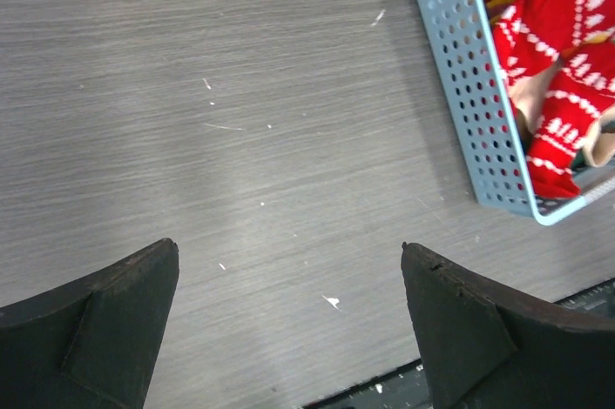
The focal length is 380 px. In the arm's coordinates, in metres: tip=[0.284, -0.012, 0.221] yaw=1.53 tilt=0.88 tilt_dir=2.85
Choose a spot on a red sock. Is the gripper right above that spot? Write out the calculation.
Red sock: pixel (614, 67)
Where the gripper would land: (226, 214)
Error right in the image ≈ 0.349 m
Error up in the image ≈ 0.138 m
Image right, in the arm's axes = (cos(yaw), sin(yaw)) = (cos(1.53), sin(1.53)) = (0.041, 0.999)
Image up, in the arm's axes = (-sin(yaw), cos(yaw)) = (-0.999, 0.041)
Move = error right × image right + error up × image up = 0.349 × (0.041, 0.999) + 0.138 × (-0.999, 0.041) = (-0.124, 0.354) m
New position = tip + move = (0.284, -0.012) + (-0.124, 0.354) = (0.160, 0.342) m
Length of the move = √((-0.124)² + 0.354²) = 0.375 m
Lined up (within 0.02 m)? 0.375 ≥ 0.02, so no
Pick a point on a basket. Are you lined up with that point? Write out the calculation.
Basket: pixel (453, 9)
Where the gripper would land: (226, 214)
Error right in the image ≈ 0.198 m
Error up in the image ≈ 0.188 m
Image right, in the arm's axes = (cos(yaw), sin(yaw)) = (cos(1.53), sin(1.53)) = (0.041, 0.999)
Image up, in the arm's axes = (-sin(yaw), cos(yaw)) = (-0.999, 0.041)
Move = error right × image right + error up × image up = 0.198 × (0.041, 0.999) + 0.188 × (-0.999, 0.041) = (-0.180, 0.206) m
New position = tip + move = (0.284, -0.012) + (-0.180, 0.206) = (0.104, 0.194) m
Length of the move = √((-0.180)² + 0.206²) = 0.274 m
Lined up (within 0.02 m)? 0.274 ≥ 0.02, so no
